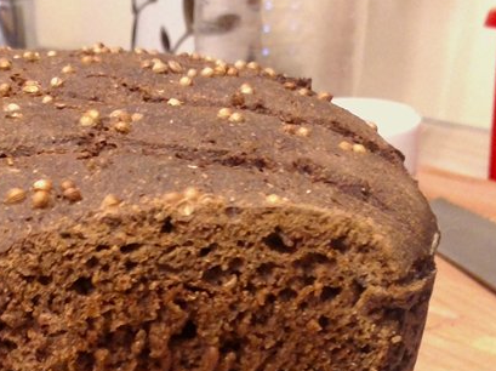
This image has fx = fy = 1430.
- How far are the dark rye bread loaf at (113, 307) and the white ceramic mug at (389, 124) from each other? Use centimeters.
= 23.9
- what is distance between the spot at (216, 260) and the spot at (353, 346)
Use centimeters.
= 4.9
- Depth estimate for the white ceramic mug at (389, 124), please. Use centimeters.
= 57.9
- Could you estimate how far the dark rye bread loaf at (113, 307) is from the camera? Use centimeters.
= 38.6
- Give me the direct distance from the spot at (121, 304) to the spot at (10, 342). Use centimeters.
= 3.2
